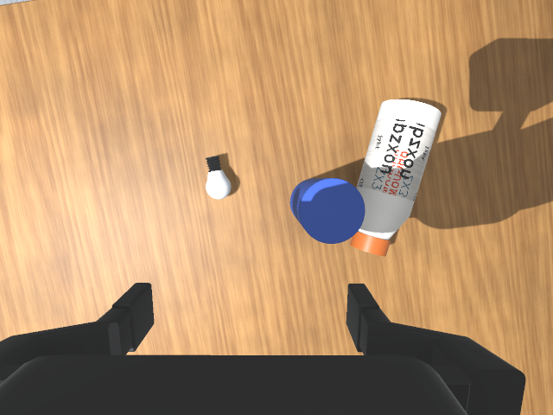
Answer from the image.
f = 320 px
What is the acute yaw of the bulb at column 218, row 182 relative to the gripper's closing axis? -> 79 degrees
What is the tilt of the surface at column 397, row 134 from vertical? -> 59 degrees
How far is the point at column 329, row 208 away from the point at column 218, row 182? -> 10cm
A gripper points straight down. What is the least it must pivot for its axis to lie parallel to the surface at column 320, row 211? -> 90 degrees
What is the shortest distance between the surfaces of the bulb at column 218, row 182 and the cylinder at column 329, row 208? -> 5cm
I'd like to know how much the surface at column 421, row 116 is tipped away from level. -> 2 degrees
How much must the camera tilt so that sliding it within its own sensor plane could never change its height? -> 5 degrees
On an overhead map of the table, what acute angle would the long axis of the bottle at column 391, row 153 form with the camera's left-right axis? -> 75 degrees
